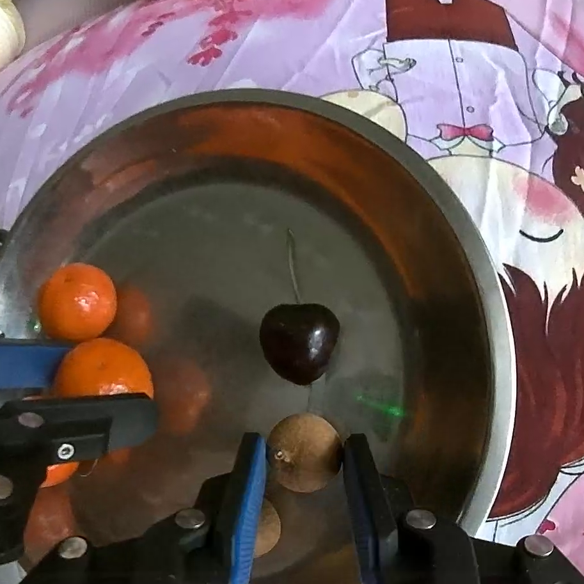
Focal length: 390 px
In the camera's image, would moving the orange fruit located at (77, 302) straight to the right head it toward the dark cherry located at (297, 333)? Yes.
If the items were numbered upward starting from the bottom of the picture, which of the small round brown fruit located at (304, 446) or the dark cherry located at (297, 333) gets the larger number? The dark cherry.
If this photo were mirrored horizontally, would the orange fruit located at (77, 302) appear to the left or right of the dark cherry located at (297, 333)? Right.
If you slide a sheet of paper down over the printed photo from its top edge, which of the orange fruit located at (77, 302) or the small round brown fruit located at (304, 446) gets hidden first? The orange fruit.
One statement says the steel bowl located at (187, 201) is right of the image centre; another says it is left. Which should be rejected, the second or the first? The first.
